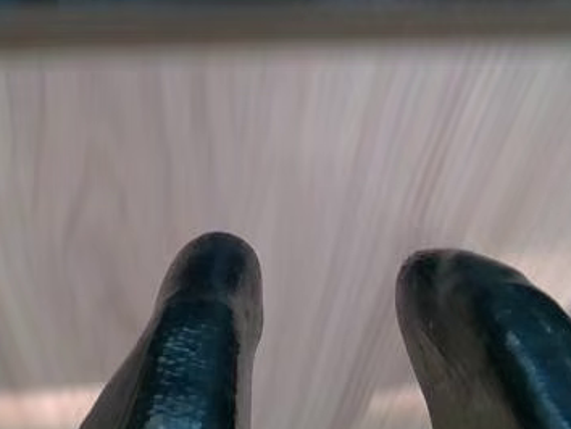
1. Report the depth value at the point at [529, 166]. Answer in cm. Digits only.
28
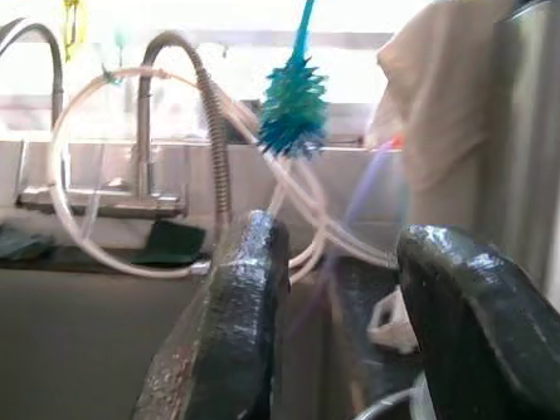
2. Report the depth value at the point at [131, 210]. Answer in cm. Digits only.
54
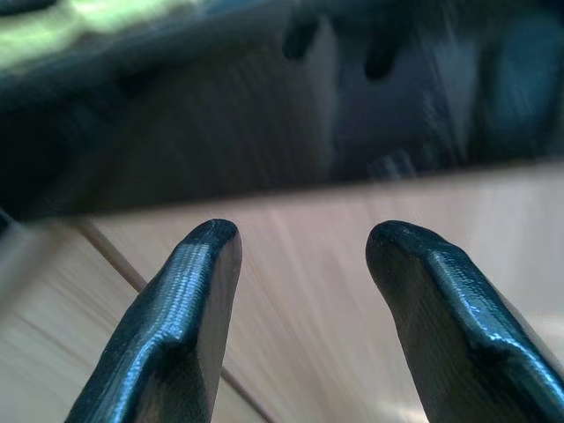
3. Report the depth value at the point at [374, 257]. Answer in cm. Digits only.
10
